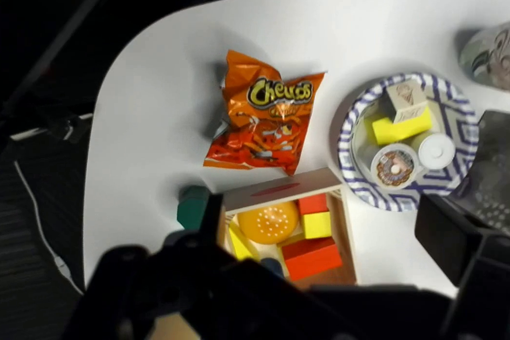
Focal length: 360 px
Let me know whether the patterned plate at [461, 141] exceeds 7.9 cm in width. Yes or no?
yes
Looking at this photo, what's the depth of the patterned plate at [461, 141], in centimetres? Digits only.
40.1
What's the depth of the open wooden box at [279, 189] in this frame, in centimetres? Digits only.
38.7
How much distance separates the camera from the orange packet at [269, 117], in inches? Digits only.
14.1
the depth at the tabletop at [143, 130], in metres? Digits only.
0.392
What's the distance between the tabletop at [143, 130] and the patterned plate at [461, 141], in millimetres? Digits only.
355
